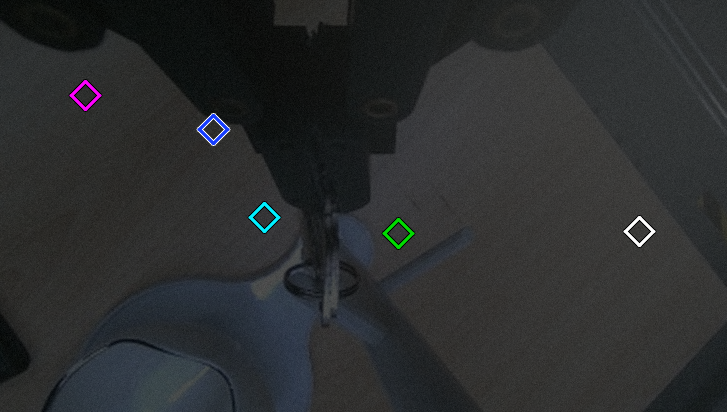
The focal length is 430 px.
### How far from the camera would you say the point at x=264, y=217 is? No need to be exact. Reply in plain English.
Roughly 32 cm from the viewpoint.

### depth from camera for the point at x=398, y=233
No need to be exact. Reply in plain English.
Approximately 34 cm.

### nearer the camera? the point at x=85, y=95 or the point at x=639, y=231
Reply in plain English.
It's the point at x=85, y=95.

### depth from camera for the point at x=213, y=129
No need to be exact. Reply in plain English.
The point at x=213, y=129 sits about 31 cm away.

